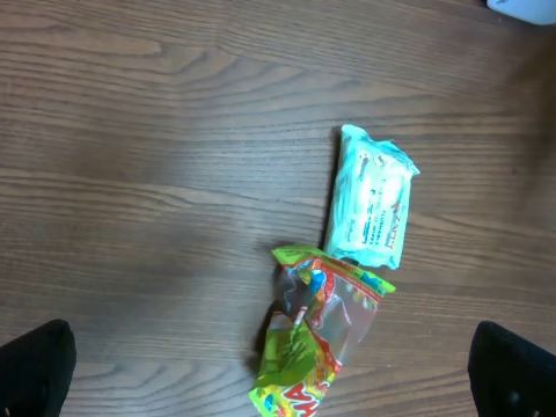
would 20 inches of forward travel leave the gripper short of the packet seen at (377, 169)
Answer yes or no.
no
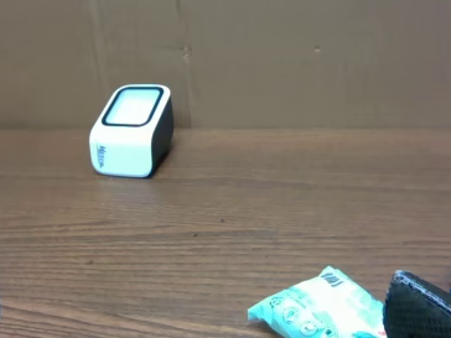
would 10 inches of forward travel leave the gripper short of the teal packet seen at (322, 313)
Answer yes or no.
no
